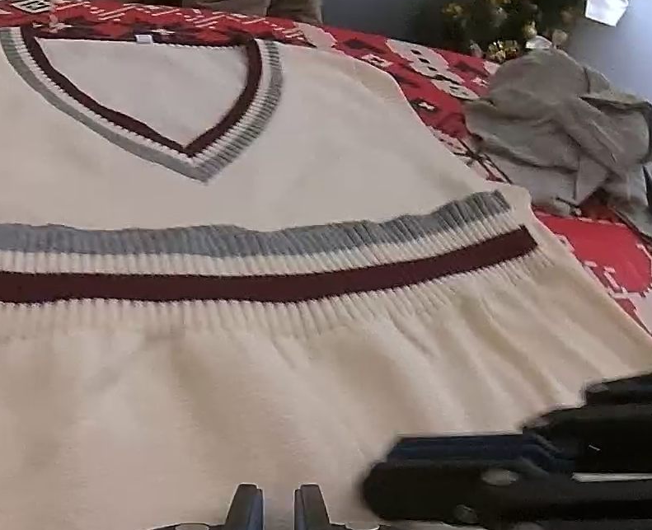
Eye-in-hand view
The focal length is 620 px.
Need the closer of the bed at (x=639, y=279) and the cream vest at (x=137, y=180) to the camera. The cream vest.
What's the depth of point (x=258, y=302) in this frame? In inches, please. 9.1 in.
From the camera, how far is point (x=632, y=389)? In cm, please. 17.5 cm.
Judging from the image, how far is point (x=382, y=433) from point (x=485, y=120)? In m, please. 0.349 m.
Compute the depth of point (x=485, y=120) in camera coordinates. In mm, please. 482 mm.
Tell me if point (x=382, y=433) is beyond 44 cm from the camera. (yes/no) No.
